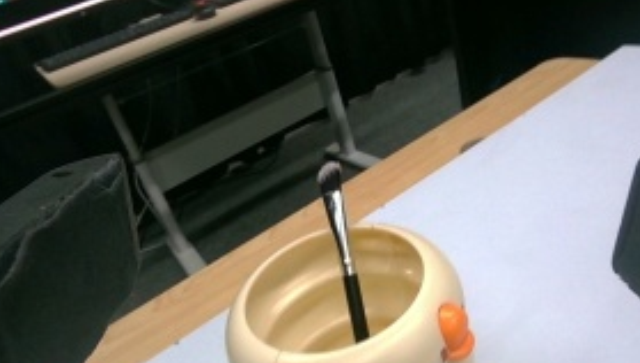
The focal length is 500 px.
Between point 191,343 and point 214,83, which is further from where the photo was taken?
point 214,83

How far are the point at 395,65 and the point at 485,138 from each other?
224.3 centimetres

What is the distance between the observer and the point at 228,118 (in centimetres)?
181.7

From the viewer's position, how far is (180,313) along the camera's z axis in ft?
1.377

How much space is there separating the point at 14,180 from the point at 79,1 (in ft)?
1.783

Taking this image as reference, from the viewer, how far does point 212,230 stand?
1.873 m

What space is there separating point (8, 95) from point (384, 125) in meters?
1.437

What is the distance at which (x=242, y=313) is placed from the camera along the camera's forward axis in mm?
212

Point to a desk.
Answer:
(198,28)

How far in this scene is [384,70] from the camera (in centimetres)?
262.0

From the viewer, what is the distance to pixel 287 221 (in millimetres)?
505

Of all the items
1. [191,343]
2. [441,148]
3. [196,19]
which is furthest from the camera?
[196,19]

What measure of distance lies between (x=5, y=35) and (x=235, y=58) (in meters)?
0.709

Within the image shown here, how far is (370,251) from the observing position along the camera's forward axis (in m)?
0.253

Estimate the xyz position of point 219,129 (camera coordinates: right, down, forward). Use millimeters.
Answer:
(-359, -184, 1809)

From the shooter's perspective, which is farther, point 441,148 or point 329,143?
point 329,143

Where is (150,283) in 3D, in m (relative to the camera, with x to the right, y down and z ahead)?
(-0.577, 0.350, 1.712)

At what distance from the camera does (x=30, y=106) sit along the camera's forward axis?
93.2 centimetres
